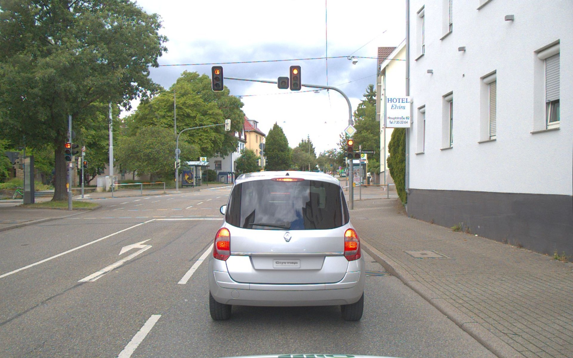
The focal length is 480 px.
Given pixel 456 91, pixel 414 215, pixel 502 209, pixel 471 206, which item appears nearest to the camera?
pixel 502 209

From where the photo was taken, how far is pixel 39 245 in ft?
36.4

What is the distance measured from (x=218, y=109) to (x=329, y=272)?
63.2 metres

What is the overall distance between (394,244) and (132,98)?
23.2 m

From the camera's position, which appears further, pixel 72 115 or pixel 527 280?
pixel 72 115

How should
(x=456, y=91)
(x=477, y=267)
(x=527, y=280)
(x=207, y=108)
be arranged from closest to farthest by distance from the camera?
(x=527, y=280)
(x=477, y=267)
(x=456, y=91)
(x=207, y=108)

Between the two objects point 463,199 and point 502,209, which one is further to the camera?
point 463,199

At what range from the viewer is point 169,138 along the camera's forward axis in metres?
49.5

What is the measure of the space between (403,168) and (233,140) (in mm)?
53891

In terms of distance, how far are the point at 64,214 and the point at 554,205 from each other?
18908 millimetres

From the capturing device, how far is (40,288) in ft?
21.8

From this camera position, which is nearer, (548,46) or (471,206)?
(548,46)

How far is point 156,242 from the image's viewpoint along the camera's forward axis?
11.3 metres

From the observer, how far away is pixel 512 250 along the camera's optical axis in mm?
8977

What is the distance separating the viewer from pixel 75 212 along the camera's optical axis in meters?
21.8

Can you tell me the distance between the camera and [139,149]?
49487 mm

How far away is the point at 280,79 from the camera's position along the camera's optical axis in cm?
2142

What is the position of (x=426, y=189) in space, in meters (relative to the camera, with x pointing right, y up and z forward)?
(4.19, -0.41, 14.99)

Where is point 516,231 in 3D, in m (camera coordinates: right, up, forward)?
(4.48, -1.04, 9.57)

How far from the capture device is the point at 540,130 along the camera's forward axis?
28.6 feet

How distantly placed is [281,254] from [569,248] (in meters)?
5.75

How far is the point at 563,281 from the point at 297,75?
16.1 meters

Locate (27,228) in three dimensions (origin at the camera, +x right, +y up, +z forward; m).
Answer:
(-8.38, -1.61, 15.33)
